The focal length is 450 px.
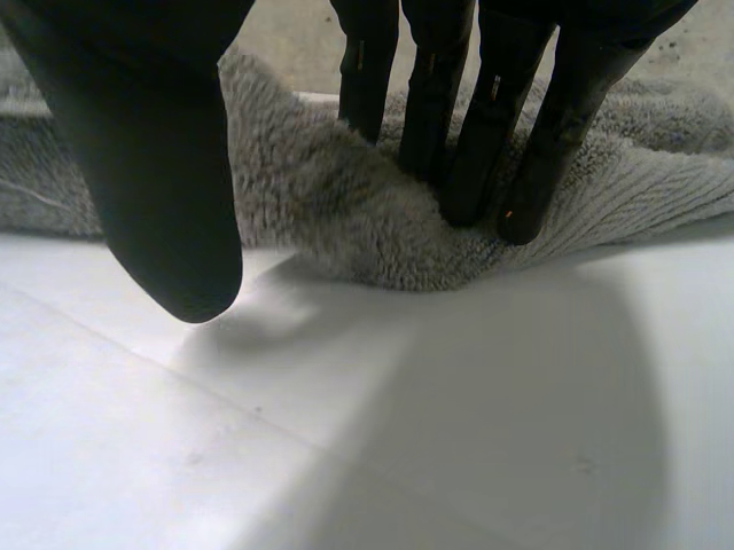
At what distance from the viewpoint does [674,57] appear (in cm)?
45.3

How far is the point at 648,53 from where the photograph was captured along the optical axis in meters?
0.463
